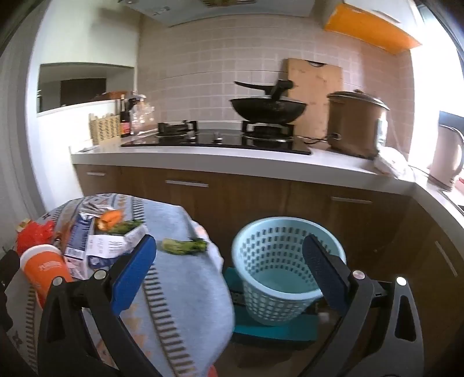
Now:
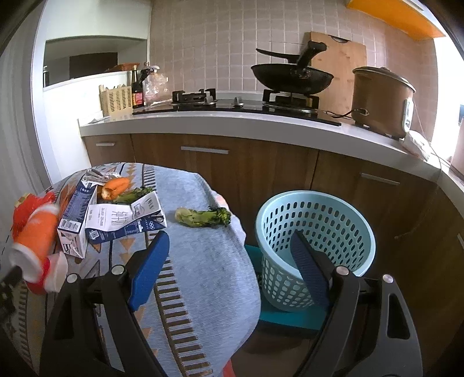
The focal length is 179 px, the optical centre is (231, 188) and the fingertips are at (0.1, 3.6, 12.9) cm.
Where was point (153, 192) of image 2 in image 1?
[142, 225]
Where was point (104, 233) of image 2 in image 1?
[104, 260]
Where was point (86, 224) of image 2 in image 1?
[88, 252]
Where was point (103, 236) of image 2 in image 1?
[102, 262]
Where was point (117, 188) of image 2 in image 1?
[111, 220]
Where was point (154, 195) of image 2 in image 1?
[143, 227]
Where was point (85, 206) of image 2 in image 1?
[86, 237]
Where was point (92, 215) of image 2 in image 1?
[92, 244]
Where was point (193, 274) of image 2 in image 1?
[178, 292]
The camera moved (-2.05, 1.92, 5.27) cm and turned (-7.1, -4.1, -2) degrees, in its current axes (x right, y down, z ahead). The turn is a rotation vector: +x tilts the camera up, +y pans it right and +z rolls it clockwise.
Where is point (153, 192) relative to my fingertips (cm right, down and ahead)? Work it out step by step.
Match in image 1: (142, 225)
Lens distortion: too large to triangulate
Estimated depth ≈ 26.6 cm
Right of the camera ≈ -12.4 cm
Down from the camera ≈ 0.7 cm
Offset = (right, down, depth) - fingertips = (-12.4, 0.7, 26.6) - (0.1, 3.6, 12.9) = (-12.5, -2.9, 13.7) cm
Would the fingertips close on that exact spot? no
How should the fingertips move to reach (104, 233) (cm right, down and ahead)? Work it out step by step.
Match in image 1: (104, 260)
Lens distortion: too large to triangulate
Estimated depth ≈ 20.7 cm
Right of the camera ≈ -18.4 cm
Down from the camera ≈ 6.6 cm
Offset = (right, down, depth) - fingertips = (-18.4, 6.6, 20.7) - (0.1, 3.6, 12.9) = (-18.5, 3.0, 7.8) cm
Would the fingertips close on that exact spot? no
